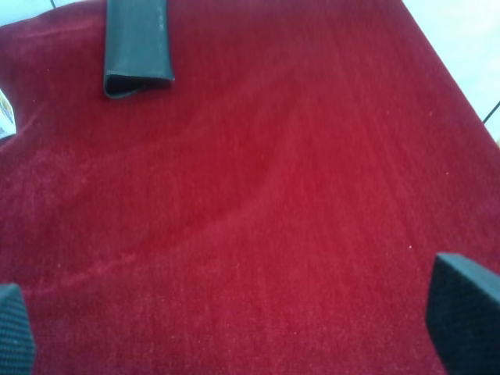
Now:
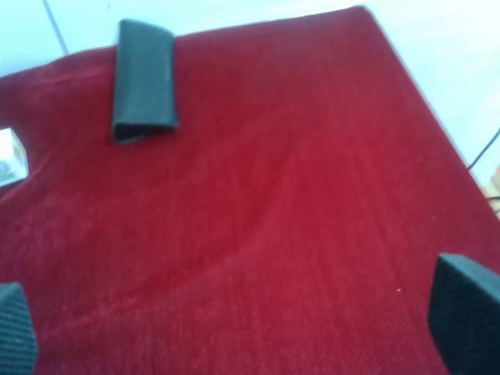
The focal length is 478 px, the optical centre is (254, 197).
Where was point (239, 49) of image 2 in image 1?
[239, 1]
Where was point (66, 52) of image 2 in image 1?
[53, 5]
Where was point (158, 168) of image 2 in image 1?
[154, 123]
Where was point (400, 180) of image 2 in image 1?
[410, 136]
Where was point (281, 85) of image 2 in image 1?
[284, 38]
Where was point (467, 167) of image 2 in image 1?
[482, 121]
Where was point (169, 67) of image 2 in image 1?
[165, 18]
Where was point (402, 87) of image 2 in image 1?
[411, 40]
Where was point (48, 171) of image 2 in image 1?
[38, 126]
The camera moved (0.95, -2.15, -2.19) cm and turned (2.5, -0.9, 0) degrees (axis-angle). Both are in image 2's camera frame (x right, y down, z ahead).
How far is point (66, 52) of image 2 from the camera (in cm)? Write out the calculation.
Match in image 1: (53, 5)
Lens distortion: small
With the camera's turn undone = (53, 5) rotated by (-2.5, 0.9, 0) degrees = (65, 30)
Parallax in y = 30 - 52 = -22 px
Pixels from centre = 30 - 197 = -167 px
Depth = (focal length * move down - pixels from centre * move ahead) / parallax = (478 * (-2.15) - (-167) * (-2.19)) / (-22) = (-1027.7 - 365.73) / (-22) = -1393.43 / (-22) = 63.3 cm
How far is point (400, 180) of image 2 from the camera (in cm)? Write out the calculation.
Match in image 1: (410, 136)
Lens distortion: small
With the camera's turn undone = (410, 136) rotated by (-2.5, 0.9, 0) degrees = (418, 157)
Parallax in y = 157 - 180 = -23 px
Pixels from centre = 157 - 197 = -40 px
Depth = (focal length * move down - pixels from centre * move ahead) / parallax = (478 * (-2.15) - (-40) * (-2.19)) / (-23) = (-1027.7 - 87.6) / (-23) = -1115.3 / (-23) = 48.5 cm
